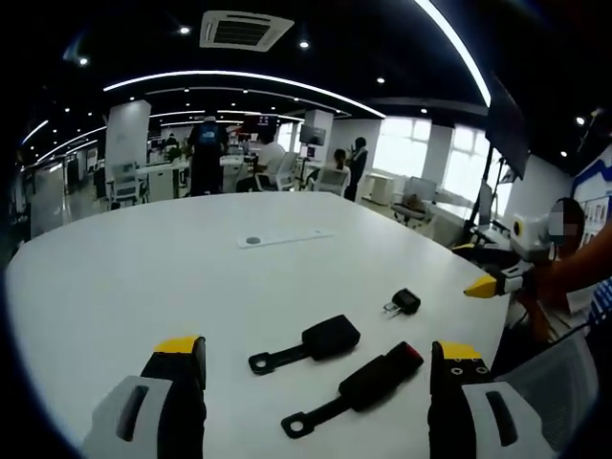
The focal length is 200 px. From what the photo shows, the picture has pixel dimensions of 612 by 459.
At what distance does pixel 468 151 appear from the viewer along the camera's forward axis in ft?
10.877

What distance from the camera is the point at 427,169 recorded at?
13.799 feet

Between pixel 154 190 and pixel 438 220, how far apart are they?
3.828 metres

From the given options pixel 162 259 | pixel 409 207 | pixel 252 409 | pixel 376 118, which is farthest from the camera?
pixel 376 118

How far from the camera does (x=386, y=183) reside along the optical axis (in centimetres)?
401.2

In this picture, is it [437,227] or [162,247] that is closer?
[162,247]

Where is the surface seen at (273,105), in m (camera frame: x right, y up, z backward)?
(-1.415, 4.682, -5.472)

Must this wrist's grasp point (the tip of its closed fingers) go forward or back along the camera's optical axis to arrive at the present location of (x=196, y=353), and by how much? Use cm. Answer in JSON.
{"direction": "back", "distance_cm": 3.9}

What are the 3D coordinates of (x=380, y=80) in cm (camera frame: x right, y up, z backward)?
(144.7, 375.7, -329.7)

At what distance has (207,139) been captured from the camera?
85.41 inches

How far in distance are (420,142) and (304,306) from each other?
17.888 feet

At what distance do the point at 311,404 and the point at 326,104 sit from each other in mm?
6556

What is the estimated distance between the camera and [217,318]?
27.8 centimetres

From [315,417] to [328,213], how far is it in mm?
773

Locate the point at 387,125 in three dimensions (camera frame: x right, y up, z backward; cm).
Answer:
(207.1, 349.4, -487.6)

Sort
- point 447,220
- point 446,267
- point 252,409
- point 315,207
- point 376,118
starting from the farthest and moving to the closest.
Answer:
1. point 376,118
2. point 447,220
3. point 315,207
4. point 446,267
5. point 252,409

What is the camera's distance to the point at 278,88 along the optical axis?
13.415ft

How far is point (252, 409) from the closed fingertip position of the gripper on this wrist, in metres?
0.155

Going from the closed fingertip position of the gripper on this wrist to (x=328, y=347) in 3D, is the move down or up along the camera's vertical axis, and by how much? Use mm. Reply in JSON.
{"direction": "down", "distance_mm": 78}

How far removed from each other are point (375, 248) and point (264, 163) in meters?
2.704

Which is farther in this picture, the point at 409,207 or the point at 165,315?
the point at 409,207

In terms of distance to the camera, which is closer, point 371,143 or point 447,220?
point 447,220

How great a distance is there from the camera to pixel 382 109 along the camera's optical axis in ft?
15.564

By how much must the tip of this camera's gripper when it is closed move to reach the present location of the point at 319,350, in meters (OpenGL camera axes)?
(0.001, -0.080, -0.128)

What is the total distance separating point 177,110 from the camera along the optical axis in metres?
3.952

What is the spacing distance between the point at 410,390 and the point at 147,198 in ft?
11.297

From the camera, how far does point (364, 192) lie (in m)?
4.406
